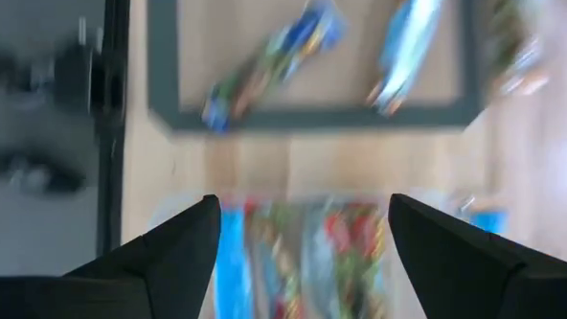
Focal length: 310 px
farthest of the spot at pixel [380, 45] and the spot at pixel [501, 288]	The spot at pixel [380, 45].
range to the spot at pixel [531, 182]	276 millimetres.
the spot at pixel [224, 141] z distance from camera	264 millimetres.
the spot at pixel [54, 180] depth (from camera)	256 millimetres.
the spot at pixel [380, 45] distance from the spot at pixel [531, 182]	182 millimetres.
